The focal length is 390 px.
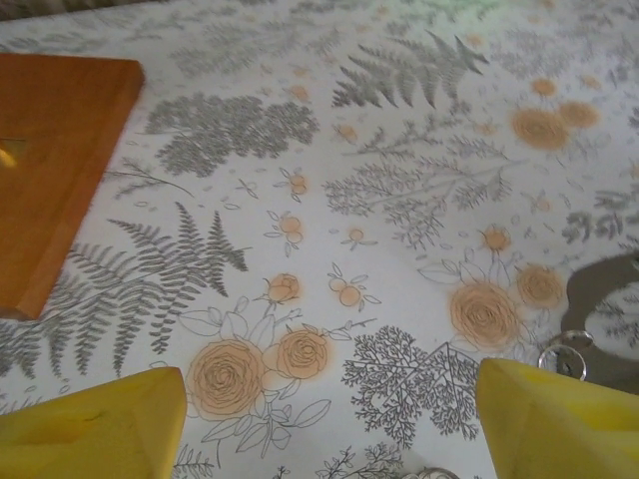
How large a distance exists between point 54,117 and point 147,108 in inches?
2.51

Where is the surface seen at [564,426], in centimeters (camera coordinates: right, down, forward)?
(3.9, 3.0, 6.2)

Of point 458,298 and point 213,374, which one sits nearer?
point 213,374

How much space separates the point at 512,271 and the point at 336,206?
118 millimetres

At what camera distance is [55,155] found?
0.842 feet

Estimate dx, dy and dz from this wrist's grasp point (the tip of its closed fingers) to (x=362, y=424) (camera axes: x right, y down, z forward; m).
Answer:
(0.018, 0.057, 0.098)

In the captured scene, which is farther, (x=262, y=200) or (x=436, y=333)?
(x=262, y=200)

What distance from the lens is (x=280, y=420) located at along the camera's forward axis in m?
0.19

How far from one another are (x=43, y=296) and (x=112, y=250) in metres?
0.04

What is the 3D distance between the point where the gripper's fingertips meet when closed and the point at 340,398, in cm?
11.4

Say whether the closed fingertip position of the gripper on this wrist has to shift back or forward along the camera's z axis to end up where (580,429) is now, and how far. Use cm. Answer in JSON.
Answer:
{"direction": "back", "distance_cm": 3.3}

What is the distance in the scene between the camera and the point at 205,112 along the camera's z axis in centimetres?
30.6

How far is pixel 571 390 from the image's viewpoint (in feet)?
0.24

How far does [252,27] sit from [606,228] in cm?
34.3

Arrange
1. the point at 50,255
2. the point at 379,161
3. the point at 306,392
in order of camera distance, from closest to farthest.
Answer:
the point at 306,392, the point at 50,255, the point at 379,161

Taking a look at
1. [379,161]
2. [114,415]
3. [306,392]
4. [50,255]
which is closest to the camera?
[114,415]

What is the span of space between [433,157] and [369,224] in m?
0.08

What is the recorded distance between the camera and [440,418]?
19.4cm

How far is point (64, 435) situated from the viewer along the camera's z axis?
7.3cm

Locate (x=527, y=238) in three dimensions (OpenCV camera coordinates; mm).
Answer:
(133, -1, 252)

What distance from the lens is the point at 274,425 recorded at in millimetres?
190

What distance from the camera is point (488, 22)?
1.264 ft

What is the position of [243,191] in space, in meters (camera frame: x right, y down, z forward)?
(-0.055, -0.034, 0.266)

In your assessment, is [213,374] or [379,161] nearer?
[213,374]

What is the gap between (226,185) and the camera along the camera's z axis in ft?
0.88

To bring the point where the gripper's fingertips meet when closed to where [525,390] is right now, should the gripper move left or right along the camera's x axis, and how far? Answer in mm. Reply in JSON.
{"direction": "right", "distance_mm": 36}

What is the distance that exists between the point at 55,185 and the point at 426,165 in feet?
0.82
